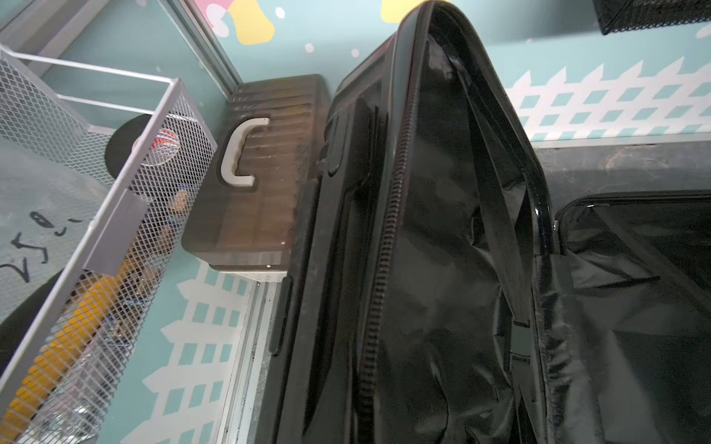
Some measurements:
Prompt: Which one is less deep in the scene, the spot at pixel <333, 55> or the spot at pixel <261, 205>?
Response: the spot at pixel <261, 205>

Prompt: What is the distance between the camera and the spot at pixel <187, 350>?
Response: approximately 411 millimeters

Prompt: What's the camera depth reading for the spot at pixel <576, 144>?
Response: approximately 547 millimeters

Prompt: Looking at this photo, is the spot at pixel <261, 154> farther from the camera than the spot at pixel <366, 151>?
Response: yes

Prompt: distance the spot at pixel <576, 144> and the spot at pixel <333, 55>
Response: approximately 551 millimeters

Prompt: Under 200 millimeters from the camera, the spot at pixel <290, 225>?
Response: no

